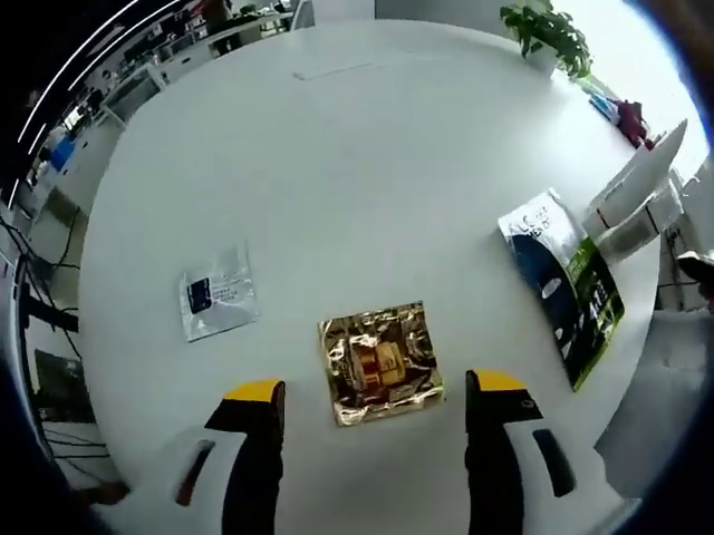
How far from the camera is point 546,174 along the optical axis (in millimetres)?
187

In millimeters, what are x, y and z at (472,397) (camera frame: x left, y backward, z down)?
(-45, -78, 53)

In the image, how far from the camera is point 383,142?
194 mm

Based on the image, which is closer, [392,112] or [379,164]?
[379,164]

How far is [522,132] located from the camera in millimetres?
216

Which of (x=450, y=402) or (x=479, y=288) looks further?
(x=479, y=288)

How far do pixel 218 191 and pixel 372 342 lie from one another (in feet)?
0.601

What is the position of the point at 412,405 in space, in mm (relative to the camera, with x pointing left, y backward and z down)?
(-29, -118, 80)

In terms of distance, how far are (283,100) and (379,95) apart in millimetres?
122

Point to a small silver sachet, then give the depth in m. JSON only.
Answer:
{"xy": [218, 292], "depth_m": 0.143}

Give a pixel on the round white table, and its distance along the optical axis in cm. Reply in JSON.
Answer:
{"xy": [368, 167], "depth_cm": 18.1}

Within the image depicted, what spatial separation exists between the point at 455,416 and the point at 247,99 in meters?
0.423

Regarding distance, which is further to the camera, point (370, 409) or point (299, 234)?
point (299, 234)

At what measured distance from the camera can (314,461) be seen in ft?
0.341

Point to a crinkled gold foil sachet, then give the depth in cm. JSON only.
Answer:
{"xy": [380, 362], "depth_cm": 12.7}

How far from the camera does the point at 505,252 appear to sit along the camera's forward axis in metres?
0.152

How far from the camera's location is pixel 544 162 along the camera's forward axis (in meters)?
0.195

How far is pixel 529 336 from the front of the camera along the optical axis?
12.9 centimetres

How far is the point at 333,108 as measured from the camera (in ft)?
0.723

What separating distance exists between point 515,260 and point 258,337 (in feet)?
0.609
